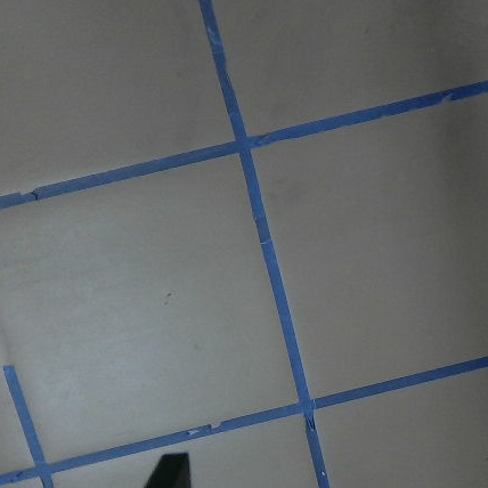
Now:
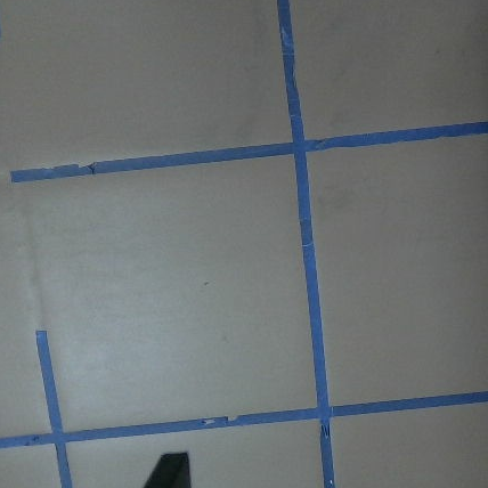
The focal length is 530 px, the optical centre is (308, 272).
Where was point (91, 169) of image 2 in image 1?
[35, 195]
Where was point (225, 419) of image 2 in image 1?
[208, 427]
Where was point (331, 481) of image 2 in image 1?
[323, 473]
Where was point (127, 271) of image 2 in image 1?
[87, 294]
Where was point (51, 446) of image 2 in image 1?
[37, 479]
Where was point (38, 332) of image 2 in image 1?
[5, 367]
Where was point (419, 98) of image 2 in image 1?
[355, 81]
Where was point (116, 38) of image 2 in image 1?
[40, 58]
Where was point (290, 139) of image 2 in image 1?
[232, 138]
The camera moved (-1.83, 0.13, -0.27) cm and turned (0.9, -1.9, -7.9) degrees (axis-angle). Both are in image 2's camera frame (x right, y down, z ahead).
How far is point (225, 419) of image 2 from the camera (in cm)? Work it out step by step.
Same point in image 1: (208, 427)
Lens distortion: small
Without the rotation = (208, 427) rotated by (-0.9, 1.9, 7.9) degrees = (205, 421)
Disparity in x = 205 - 225 = -20 px
Pixels from centre = 205 - 308 = -103 px
Depth = (focal length * move right - pixels from centre * move ahead) / disparity = (530 * (-1.83) - (-103) * (-0.27)) / (-20) = (-969.9 - 27.81) / (-20) = -997.71 / (-20) = 49.9 cm
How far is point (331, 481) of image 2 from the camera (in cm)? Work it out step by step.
Same point in image 1: (323, 473)
Lens distortion: small
Without the rotation = (323, 473) rotated by (-0.9, 1.9, 7.9) degrees = (312, 484)
Disparity in x = 312 - 331 = -19 px
Pixels from centre = 312 - 308 = 4 px
Depth = (focal length * move right - pixels from centre * move ahead) / disparity = (530 * (-1.83) - 4 * (-0.27)) / (-19) = (-969.9 - (-1.08)) / (-19) = -968.82 / (-19) = 51.0 cm
